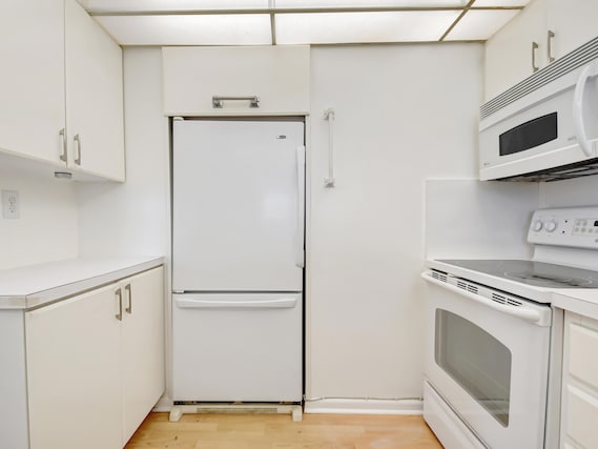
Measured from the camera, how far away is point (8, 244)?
4.03 feet

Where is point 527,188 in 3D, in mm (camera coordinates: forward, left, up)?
(1699, -1228, 193)

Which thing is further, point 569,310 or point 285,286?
point 285,286

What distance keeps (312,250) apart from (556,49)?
1341mm

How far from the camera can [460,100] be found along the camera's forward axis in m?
1.72

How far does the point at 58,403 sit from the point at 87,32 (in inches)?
59.2

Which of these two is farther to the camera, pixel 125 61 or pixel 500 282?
pixel 125 61

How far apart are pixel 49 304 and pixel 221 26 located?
54.9 inches

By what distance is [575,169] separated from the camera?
1.28m

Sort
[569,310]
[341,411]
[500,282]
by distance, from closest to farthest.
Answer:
[569,310]
[500,282]
[341,411]

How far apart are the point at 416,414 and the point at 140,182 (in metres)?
2.02

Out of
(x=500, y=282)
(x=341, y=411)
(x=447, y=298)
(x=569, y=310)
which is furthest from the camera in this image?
(x=341, y=411)

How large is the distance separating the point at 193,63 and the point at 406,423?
2.24m

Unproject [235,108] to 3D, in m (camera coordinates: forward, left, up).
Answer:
(1.63, 0.35, 0.63)

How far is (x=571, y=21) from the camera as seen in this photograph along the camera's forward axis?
1.19 meters

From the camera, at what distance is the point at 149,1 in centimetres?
133

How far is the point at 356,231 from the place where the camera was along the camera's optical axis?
5.61 feet

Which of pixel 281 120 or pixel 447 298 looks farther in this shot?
pixel 281 120

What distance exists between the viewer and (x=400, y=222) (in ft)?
5.64

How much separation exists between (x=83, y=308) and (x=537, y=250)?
2.05 m

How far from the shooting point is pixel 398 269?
67.6 inches

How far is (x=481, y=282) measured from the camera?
117 cm

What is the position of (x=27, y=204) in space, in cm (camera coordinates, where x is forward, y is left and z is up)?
(133, 124, 9)
